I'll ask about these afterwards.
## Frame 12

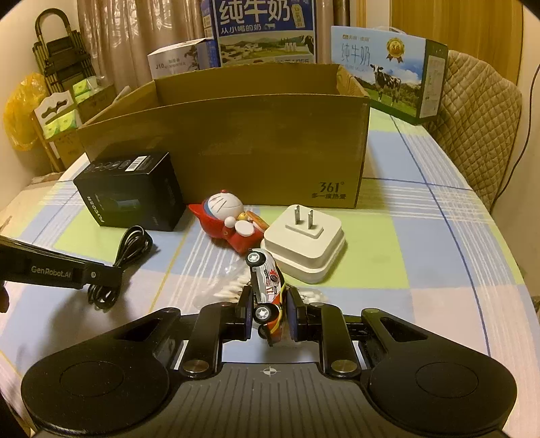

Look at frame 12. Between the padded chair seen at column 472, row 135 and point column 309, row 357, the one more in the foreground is point column 309, row 357.
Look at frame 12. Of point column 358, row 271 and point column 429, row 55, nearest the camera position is point column 358, row 271.
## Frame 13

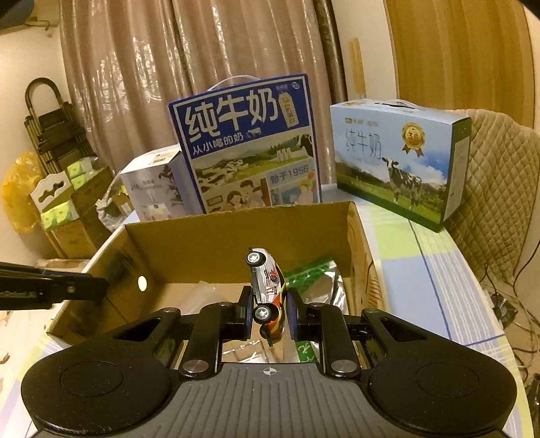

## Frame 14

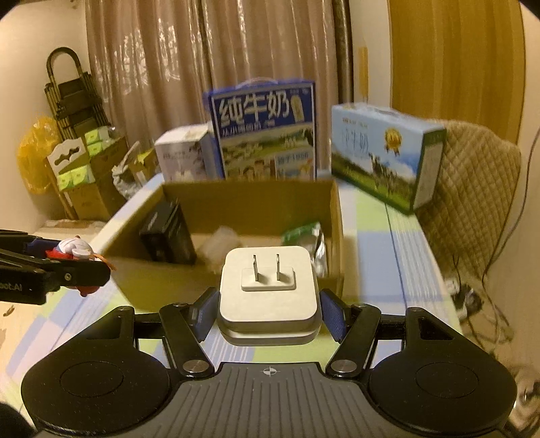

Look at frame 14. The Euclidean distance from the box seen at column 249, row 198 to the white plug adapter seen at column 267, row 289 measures 33.9cm.
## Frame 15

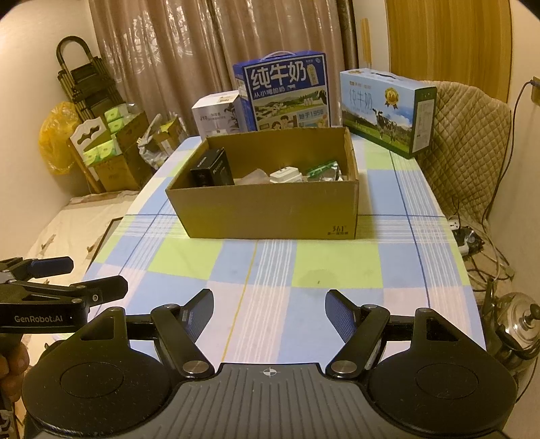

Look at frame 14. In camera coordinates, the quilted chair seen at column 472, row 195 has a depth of 59.0cm.
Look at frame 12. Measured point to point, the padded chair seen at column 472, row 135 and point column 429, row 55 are 37.6cm apart.
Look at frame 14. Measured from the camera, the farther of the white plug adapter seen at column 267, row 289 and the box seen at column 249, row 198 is the box.
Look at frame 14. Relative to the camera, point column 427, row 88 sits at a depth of 50.5cm.
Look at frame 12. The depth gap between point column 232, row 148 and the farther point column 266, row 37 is 15.5cm.
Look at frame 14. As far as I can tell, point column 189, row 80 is 136.8cm from the camera.
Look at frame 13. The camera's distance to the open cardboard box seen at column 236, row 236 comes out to 33.0cm.
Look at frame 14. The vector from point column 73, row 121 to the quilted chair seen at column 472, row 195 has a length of 229.9cm.
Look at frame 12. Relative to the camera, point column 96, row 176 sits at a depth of 22.7cm.
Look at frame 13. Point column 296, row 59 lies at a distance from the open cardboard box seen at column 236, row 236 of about 120.0cm.
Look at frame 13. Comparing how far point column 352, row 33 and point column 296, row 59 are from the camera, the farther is point column 296, row 59.
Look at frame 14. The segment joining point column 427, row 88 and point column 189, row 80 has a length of 141.6cm.
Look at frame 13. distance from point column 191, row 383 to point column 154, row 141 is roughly 171.9cm
